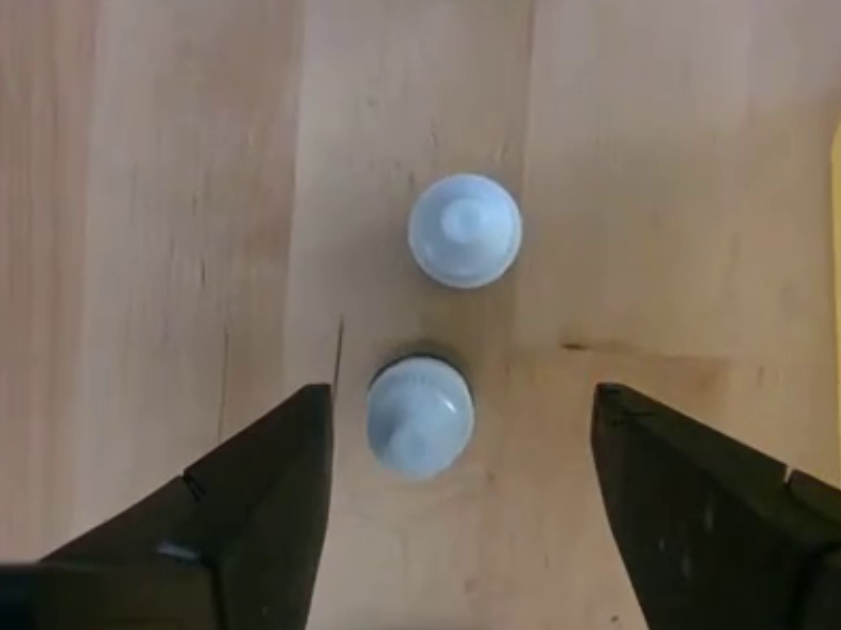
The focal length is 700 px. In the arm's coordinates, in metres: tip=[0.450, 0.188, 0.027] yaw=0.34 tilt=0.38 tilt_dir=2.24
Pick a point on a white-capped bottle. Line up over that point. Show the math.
White-capped bottle: pixel (419, 415)
Going straight down, the gripper lands at: (476, 420)
Offset right in the picture ≈ -0.008 m
Offset up in the picture ≈ 0.002 m
Picture right, in the arm's axes = (cos(yaw), sin(yaw)) = (cos(0.34), sin(0.34)) = (0.943, 0.333)
Picture up, in the arm's axes = (-sin(yaw), cos(yaw)) = (-0.333, 0.943)
Move = offset right × picture right + offset up × picture up = -0.008 × (0.943, 0.333) + 0.002 × (-0.333, 0.943) = (-0.008, -0.001) m
Goal = tip + move = (0.450, 0.188) + (-0.008, -0.001) = (0.442, 0.187) m
Distance to move = √((-0.008)² + (-0.001)²) = 0.008 m
Lined up before moving (within 0.02 m)? 0.008 < 0.02, so yes
